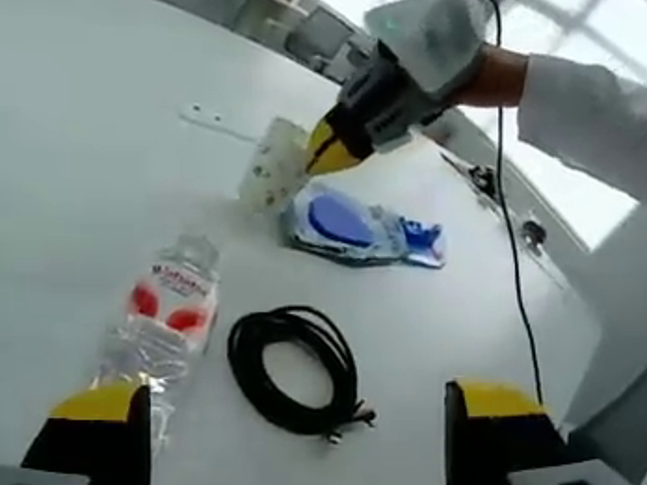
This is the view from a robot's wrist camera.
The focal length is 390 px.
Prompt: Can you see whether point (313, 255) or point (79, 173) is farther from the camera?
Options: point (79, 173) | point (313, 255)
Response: point (313, 255)

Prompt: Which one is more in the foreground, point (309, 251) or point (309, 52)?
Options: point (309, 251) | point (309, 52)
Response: point (309, 251)

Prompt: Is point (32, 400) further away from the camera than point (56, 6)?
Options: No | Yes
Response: No

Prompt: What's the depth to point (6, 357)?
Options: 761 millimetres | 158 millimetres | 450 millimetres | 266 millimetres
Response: 158 millimetres

